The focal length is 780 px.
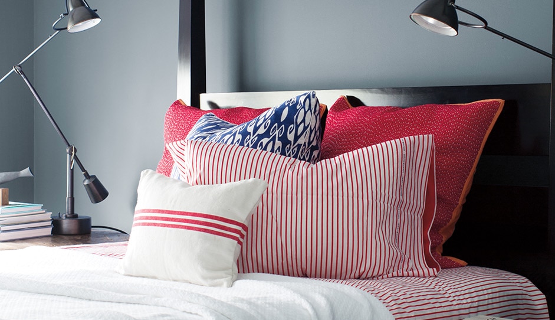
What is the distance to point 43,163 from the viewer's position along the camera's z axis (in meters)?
3.86

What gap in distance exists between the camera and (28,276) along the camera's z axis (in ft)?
5.63

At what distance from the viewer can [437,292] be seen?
1.62 m

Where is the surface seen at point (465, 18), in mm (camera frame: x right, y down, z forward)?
(541, -407, 2226)

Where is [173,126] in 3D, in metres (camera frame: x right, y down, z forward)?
(-0.33, -0.11, 2.51)

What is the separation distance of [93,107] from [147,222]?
1.92 m

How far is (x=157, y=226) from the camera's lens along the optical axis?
170 cm

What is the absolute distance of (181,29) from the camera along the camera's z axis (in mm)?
2932

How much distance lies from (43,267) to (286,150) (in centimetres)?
64

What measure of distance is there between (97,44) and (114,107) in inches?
12.1

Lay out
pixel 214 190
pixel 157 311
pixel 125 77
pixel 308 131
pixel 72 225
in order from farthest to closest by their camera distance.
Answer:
pixel 125 77, pixel 72 225, pixel 308 131, pixel 214 190, pixel 157 311

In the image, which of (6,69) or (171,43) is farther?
(6,69)

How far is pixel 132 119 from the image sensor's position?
11.0ft

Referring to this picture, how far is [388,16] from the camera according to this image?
242cm

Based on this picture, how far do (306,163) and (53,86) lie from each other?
7.54 ft

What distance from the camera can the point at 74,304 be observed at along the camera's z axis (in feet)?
4.69

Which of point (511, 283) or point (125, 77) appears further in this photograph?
point (125, 77)

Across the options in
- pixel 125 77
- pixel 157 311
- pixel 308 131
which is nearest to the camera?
pixel 157 311

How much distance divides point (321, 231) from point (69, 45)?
2311 mm

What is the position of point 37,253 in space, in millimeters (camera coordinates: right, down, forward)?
(-639, 249, 2123)

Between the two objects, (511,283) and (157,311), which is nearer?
(157,311)

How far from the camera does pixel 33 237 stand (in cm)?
277

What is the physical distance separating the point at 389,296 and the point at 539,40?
0.91 metres
